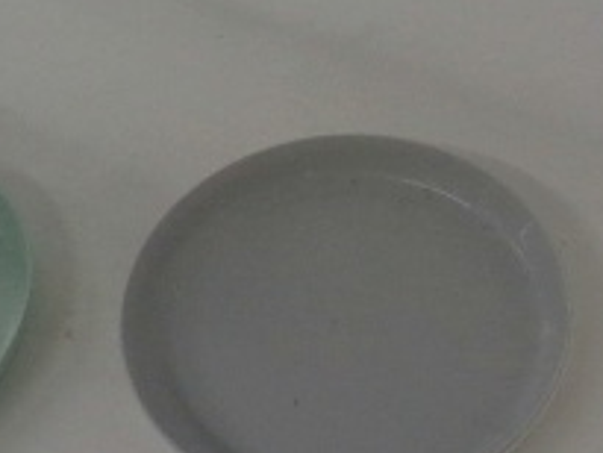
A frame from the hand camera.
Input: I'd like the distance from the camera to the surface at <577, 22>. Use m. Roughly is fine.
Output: Estimated at 0.67 meters.
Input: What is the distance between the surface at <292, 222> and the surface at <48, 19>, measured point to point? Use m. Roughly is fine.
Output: My estimate is 0.20 meters.
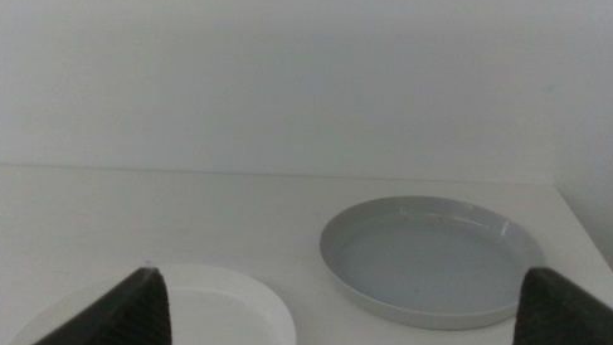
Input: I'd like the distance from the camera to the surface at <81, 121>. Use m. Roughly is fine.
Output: Estimated at 0.66 meters.
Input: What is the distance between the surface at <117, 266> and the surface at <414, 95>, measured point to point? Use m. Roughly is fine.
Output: My estimate is 0.35 meters.
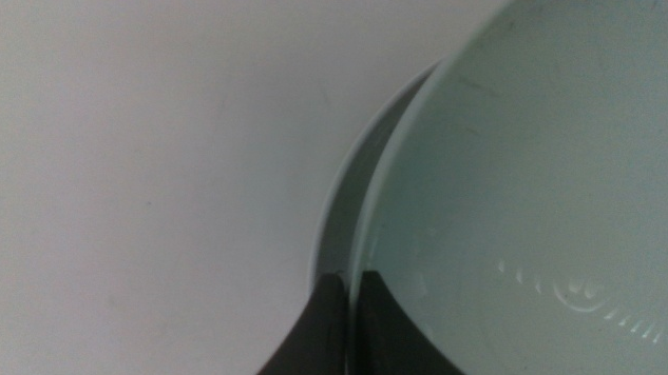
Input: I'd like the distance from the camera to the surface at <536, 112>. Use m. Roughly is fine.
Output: Estimated at 0.13 meters.
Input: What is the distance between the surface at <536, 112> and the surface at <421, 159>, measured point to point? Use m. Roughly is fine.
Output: My estimate is 0.03 meters.
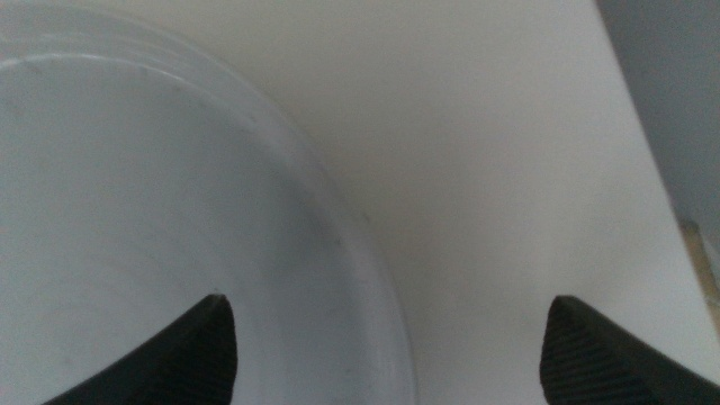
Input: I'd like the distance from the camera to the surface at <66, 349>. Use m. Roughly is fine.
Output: Estimated at 0.14 meters.
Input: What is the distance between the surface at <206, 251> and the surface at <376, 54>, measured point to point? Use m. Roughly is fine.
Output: My estimate is 0.07 meters.
